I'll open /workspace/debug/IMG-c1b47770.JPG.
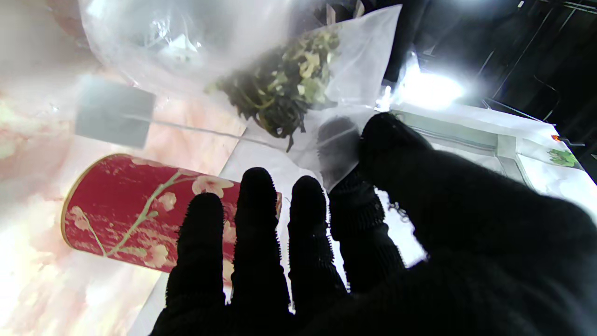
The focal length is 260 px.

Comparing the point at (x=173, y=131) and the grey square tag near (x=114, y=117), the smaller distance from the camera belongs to the grey square tag near (x=114, y=117).
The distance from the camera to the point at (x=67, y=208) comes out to 9 in.
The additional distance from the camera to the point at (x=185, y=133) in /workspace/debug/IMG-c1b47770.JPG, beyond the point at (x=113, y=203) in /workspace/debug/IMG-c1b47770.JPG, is 7 in.
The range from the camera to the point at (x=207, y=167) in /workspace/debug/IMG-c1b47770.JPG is 21 in.
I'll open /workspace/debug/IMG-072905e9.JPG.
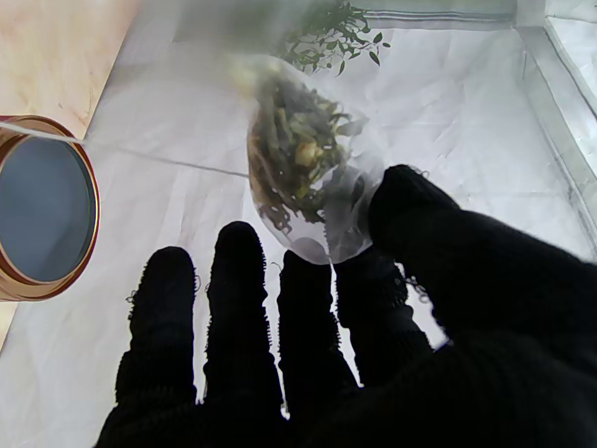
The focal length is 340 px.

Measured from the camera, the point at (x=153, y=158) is 20 in away.
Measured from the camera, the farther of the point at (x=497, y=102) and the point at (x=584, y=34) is the point at (x=584, y=34).
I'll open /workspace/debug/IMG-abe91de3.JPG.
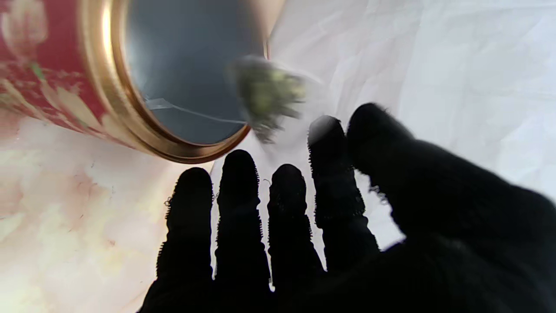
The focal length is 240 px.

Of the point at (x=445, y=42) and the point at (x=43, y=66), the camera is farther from the point at (x=445, y=42).
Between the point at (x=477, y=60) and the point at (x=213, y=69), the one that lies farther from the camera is the point at (x=477, y=60).
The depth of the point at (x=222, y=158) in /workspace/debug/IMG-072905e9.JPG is 20 in.
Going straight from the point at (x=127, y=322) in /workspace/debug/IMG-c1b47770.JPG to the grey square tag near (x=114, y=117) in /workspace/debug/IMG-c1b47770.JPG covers 12 in.
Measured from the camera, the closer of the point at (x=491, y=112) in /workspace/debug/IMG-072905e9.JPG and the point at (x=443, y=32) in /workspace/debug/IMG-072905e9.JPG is the point at (x=491, y=112) in /workspace/debug/IMG-072905e9.JPG.
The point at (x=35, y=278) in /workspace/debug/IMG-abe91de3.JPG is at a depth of 8 in.
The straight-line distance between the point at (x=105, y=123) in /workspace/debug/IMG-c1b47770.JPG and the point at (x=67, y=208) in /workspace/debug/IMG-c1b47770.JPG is 3 in.
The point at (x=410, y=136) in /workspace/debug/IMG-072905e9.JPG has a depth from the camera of 21 in.
